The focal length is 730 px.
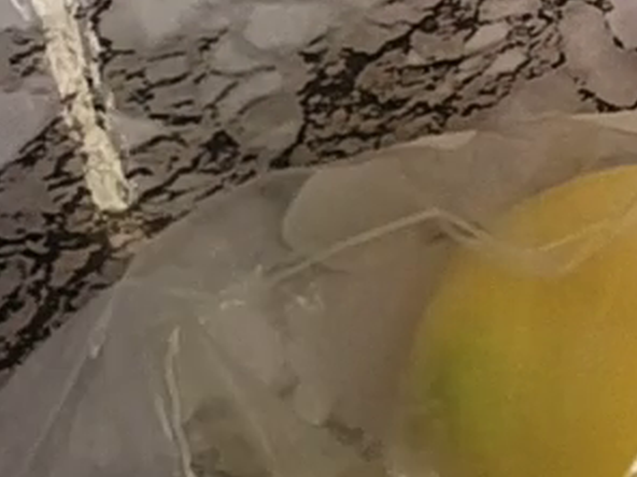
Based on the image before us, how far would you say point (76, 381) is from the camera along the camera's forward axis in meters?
0.09

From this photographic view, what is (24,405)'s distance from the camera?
0.289 feet

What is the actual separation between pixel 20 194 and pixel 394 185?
0.05m

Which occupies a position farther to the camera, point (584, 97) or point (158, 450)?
point (584, 97)

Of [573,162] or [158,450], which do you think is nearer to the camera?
[158,450]

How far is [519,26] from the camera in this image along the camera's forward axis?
4.52 inches

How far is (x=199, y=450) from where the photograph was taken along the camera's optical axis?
0.10 metres

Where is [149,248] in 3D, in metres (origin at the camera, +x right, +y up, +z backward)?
(-0.022, -0.001, -0.094)

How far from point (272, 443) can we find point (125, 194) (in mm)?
40

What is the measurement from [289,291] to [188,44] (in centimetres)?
3.6

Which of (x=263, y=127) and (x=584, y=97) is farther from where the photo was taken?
(x=584, y=97)

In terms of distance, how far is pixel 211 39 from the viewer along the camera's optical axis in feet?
0.31

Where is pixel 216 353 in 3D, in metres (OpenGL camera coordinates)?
(-0.014, -0.016, -0.097)

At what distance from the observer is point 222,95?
0.317 feet

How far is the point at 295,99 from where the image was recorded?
0.10 m

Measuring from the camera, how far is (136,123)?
92mm

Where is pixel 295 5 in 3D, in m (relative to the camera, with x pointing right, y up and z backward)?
(-0.004, 0.033, -0.100)

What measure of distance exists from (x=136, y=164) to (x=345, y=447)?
4.8 centimetres

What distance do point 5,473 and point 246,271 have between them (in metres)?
0.04

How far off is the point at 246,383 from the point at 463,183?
0.146ft

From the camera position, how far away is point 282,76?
0.10m
